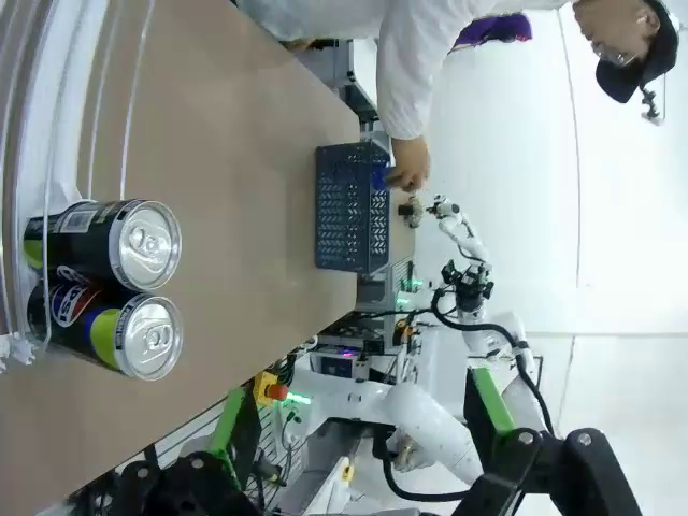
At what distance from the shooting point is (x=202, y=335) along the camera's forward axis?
496 mm

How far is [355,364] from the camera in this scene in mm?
3076

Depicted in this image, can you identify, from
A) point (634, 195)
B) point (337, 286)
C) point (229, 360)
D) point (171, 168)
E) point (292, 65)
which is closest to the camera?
point (171, 168)

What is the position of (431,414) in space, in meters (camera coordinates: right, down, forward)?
(0.192, 0.328, 0.882)

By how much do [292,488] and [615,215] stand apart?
4241 millimetres

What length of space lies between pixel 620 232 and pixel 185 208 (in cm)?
453.1

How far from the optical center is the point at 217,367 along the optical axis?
53.2 cm

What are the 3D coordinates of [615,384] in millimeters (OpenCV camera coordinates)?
(2991, 1206, 3597)

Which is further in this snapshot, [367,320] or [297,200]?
[367,320]

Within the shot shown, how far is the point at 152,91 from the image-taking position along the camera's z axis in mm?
362

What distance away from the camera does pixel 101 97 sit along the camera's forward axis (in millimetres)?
297

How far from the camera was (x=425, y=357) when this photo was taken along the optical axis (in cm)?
290.4

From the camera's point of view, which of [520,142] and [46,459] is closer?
[46,459]

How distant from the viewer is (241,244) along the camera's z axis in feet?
1.902

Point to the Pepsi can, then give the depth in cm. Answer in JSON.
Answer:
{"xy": [81, 313], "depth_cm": 21.2}

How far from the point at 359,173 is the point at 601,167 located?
408.3 centimetres

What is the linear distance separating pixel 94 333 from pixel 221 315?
1.106 ft

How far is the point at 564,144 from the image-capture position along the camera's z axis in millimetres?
3720
